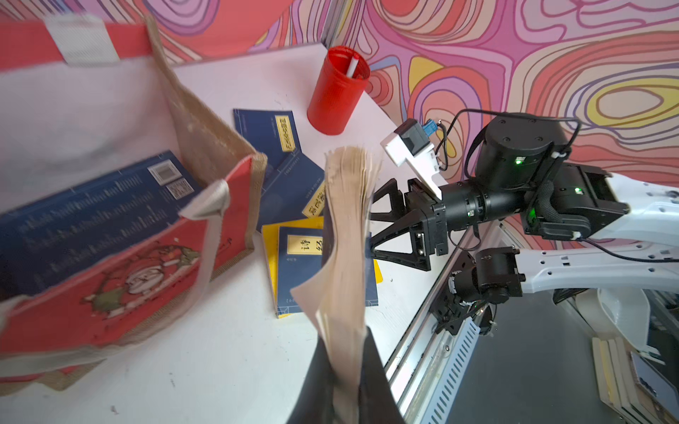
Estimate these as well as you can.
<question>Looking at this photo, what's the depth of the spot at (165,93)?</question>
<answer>It's about 11 in away.</answer>
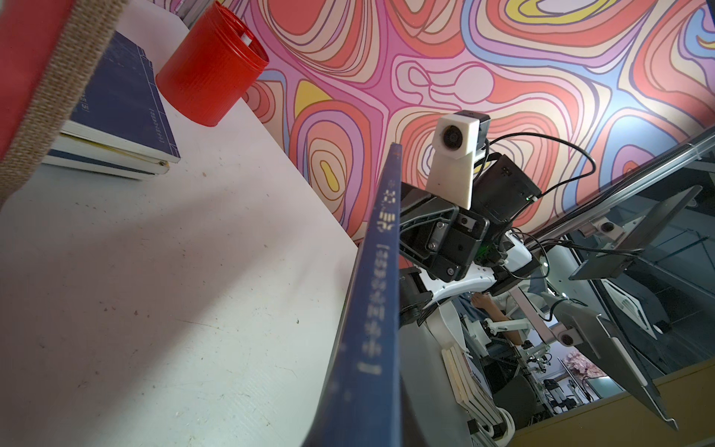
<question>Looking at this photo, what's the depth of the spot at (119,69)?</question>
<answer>It's about 11 in away.</answer>
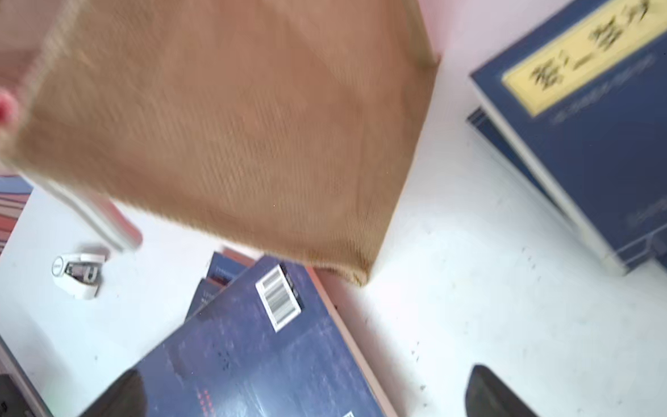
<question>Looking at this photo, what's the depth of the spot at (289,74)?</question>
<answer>It's about 7 in away.</answer>
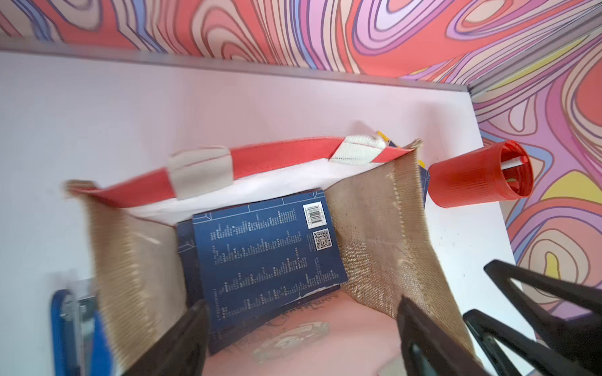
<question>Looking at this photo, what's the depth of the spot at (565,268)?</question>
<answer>It's about 22 in away.</answer>
